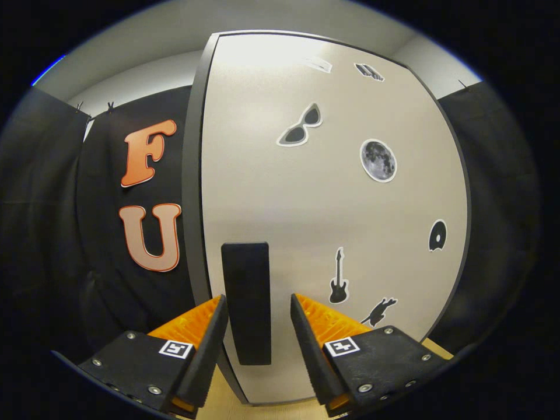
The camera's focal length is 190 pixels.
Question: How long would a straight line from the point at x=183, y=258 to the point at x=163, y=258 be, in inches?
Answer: 3.5 inches

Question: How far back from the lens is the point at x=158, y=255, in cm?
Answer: 60.7 centimeters

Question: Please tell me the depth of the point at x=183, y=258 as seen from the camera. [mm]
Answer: 614 millimeters

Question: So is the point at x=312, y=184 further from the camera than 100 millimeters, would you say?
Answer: yep

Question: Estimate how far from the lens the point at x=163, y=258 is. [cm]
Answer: 60.9 centimeters

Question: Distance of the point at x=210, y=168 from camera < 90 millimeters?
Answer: nope

